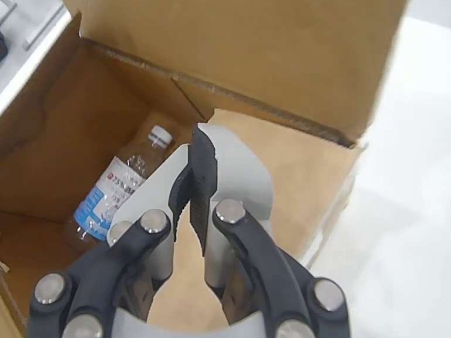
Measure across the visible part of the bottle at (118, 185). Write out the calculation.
Actual size ≈ 18.4 cm
Opposite edges: (73, 247), (162, 128)
Size in pixels = √((162 − 73)² + (247 − 128)²) = 149 px
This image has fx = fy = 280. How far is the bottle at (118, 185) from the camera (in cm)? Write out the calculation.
Distance from the camera = focal length × actual size ÷ size in pixels = 280 × 18.4 ÷ 149 = 34.6 cm
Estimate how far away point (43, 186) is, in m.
0.361
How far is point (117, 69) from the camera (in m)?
0.330
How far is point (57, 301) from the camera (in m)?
0.067
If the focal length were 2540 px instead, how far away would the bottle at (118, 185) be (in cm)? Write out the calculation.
Distance from the camera = focal length × actual size ÷ size in pixels = 2540 × 18.4 ÷ 149 = 313.7 cm
